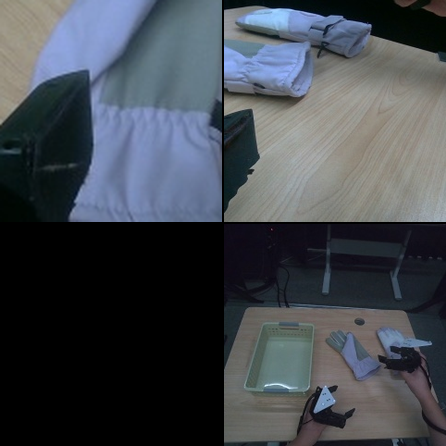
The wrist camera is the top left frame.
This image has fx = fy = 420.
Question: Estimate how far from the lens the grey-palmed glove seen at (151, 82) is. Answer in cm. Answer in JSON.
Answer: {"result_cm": 21.2}

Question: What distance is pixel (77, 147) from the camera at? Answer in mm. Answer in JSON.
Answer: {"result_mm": 93}

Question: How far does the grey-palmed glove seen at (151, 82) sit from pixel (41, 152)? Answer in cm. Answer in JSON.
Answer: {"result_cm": 14.2}

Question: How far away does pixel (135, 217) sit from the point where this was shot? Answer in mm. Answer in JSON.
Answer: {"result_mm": 171}

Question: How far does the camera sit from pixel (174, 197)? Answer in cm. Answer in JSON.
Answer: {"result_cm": 17.3}

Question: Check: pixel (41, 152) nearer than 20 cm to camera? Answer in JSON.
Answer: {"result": true}

